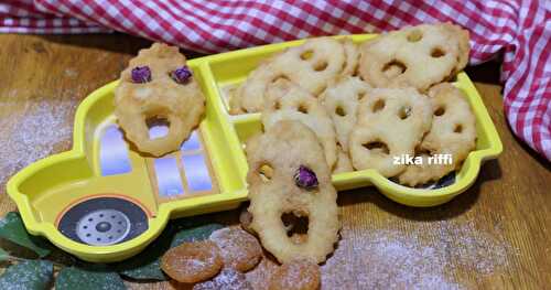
[request] Please check if the biscuit with mouth hole at column 290, row 192's width goes beyond 3 centimetres.
[reply] Yes
[request] The biscuit with mouth hole at column 290, row 192, the plastic serving tray at column 183, row 180: bigger? Reply in plain English.
[reply] The larger object between the biscuit with mouth hole at column 290, row 192 and the plastic serving tray at column 183, row 180 turns out to be the plastic serving tray.
[request] Estimate the real-world distance between the biscuit with mouth hole at column 290, row 192 and the plastic serving tray at column 183, row 180. Reply in plain English.
[reply] distance from the biscuit with mouth hole at column 290, row 192 to the plastic serving tray at column 183, row 180 is roughly 7.5 centimetres
[request] what is distance of the plastic serving tray at column 183, row 180 to the camera
Reply in plain English.
[reply] Looking through the camera, the plastic serving tray at column 183, row 180 is about 67.6 centimetres away.
